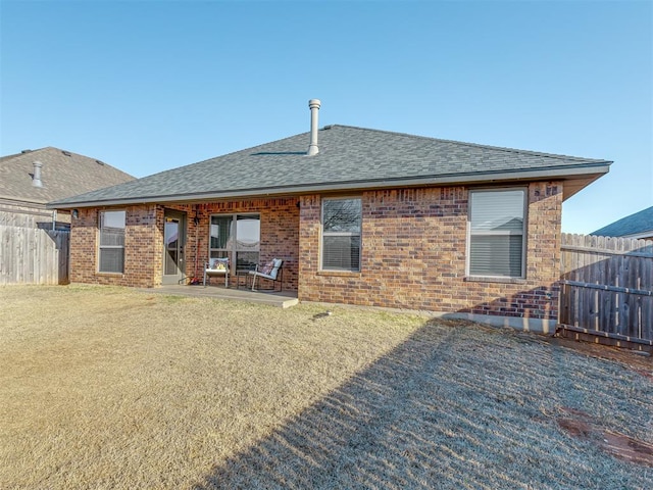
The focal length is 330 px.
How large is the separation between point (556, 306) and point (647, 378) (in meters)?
1.88

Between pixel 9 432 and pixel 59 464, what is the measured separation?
0.78m

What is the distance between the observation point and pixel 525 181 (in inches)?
233

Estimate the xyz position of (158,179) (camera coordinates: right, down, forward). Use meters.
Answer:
(-5.56, -2.18, 10.84)

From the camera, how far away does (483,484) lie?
1983mm

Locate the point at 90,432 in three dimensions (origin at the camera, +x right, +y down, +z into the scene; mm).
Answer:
(-1780, 1411, 2463)

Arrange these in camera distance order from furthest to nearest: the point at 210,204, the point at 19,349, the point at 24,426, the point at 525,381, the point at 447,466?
the point at 210,204, the point at 19,349, the point at 525,381, the point at 24,426, the point at 447,466

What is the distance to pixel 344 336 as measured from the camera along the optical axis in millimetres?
5156

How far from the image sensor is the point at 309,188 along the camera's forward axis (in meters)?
7.18

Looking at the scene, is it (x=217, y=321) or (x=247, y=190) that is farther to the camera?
(x=247, y=190)

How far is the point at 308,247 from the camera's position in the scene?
24.8ft

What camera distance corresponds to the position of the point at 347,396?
10.3ft

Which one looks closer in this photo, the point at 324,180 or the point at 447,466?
the point at 447,466

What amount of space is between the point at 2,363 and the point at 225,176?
260 inches

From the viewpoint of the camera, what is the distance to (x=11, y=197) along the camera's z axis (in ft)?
42.3

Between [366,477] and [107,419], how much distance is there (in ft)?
6.95

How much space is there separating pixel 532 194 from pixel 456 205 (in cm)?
127

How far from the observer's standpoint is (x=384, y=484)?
6.43ft

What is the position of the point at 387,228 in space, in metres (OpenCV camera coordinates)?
(1.28, -0.35, 6.89)

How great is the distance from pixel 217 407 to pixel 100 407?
1011 millimetres

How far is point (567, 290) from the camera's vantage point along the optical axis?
19.1 feet

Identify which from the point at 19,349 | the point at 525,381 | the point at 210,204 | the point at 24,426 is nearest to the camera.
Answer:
the point at 24,426
